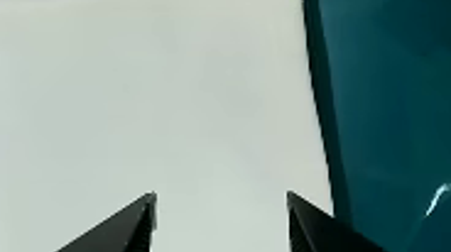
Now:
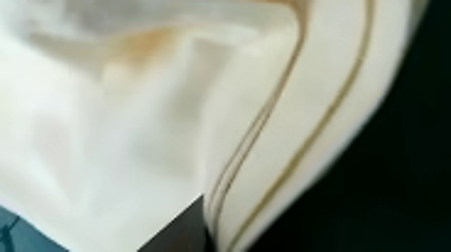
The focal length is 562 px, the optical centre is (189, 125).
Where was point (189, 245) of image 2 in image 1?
on the gripper
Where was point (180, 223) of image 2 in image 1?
on the gripper
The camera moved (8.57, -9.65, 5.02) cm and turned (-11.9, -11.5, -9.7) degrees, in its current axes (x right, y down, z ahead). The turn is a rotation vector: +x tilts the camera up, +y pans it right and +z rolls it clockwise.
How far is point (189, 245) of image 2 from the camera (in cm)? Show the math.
Same point in image 1: it moves with the camera, so can't triangulate
Depth ≈ 12.9 cm
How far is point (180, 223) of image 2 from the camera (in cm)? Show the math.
Same point in image 1: it moves with the camera, so can't triangulate
Depth ≈ 14.2 cm
